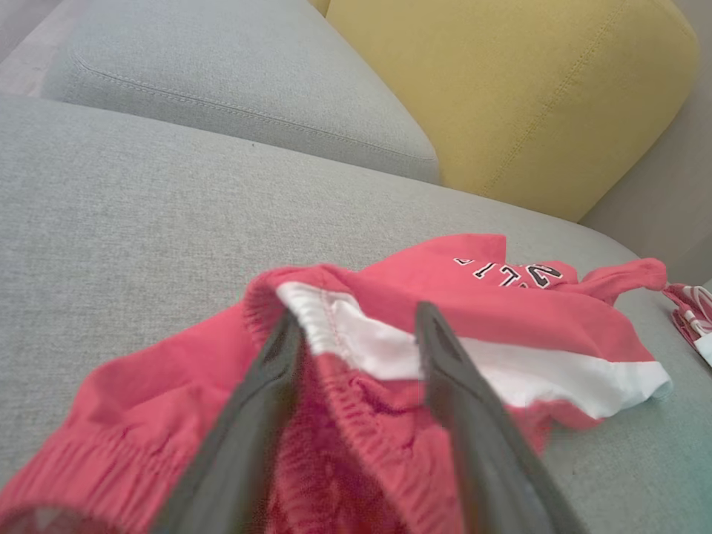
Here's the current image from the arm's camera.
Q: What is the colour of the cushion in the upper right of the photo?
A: The cushion is yellow.
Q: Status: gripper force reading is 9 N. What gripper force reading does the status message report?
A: The status message reports a gripper force reading of 9 N.
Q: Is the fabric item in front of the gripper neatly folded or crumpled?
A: The fabric item is crumpled.
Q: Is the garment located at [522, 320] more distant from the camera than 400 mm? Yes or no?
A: no
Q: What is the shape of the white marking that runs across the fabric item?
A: A long band or stripe.
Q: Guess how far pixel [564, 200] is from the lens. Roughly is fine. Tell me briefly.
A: 662 mm or so.
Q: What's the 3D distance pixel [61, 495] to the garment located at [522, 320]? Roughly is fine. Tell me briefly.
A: That's roughly 162 mm.
